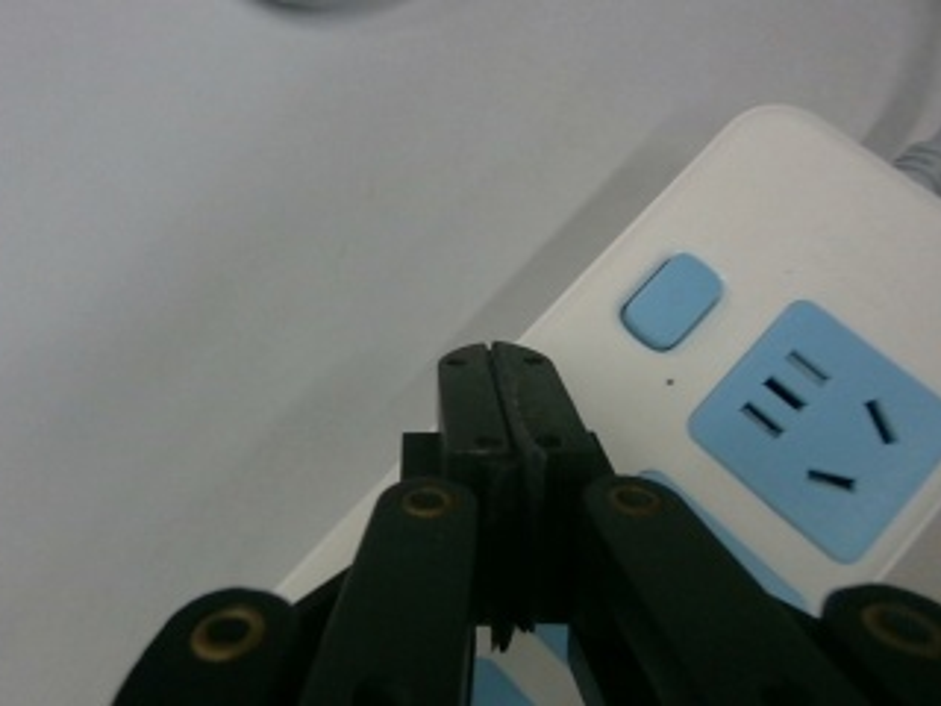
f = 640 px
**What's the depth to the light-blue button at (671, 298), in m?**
0.117

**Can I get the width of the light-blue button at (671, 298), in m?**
0.012

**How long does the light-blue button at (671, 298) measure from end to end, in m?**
0.019

